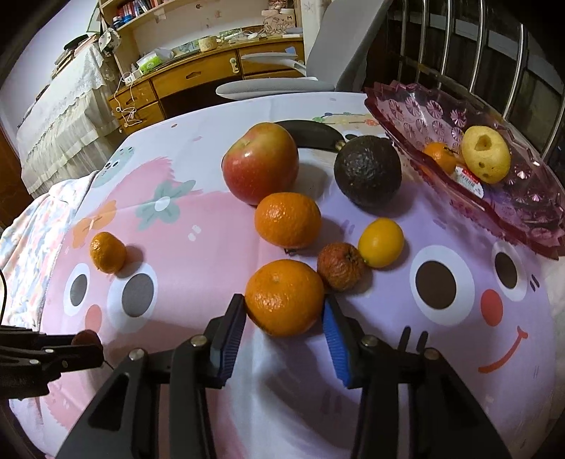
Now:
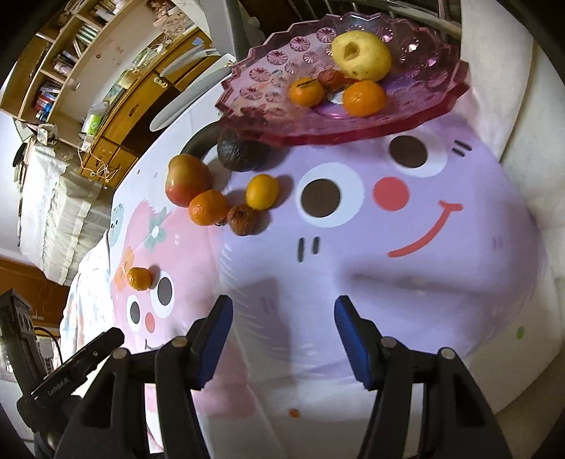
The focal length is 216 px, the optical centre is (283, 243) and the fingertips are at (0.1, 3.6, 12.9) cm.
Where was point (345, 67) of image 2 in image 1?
[472, 156]
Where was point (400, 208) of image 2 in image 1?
[495, 325]
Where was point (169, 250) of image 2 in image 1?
[173, 240]
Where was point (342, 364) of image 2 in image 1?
out of view
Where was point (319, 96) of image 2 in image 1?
[451, 171]
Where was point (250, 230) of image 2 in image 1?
[352, 288]
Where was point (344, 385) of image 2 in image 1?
out of view
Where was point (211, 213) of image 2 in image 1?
[303, 232]
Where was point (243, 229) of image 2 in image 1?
[349, 283]
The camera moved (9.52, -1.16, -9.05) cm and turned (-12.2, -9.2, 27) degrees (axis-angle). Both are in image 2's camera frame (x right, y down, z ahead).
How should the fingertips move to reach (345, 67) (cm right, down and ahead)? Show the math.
Same point in image 1: (472, 156)
Lens distortion: too large to triangulate
Estimated depth ~ 17.9 cm
Right of the camera ~ 7.1 cm
Down from the camera ~ -20.0 cm
Offset = (right, down, depth) - fingertips = (7.1, -20.0, 17.9) - (0.1, 3.6, 12.9) = (7.0, -23.6, 5.0) cm
Between the fingers? no
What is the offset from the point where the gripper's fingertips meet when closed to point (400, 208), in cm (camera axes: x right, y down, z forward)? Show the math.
Same point in image 1: (495, 325)
Lens distortion: too large to triangulate
Estimated depth ~ 16.4 cm
Right of the camera ~ 10.0 cm
Down from the camera ~ -2.9 cm
Offset = (right, down, depth) - fingertips = (10.0, -2.9, 16.4) - (0.1, 3.6, 12.9) = (9.9, -6.5, 3.5) cm
Between the fingers? no
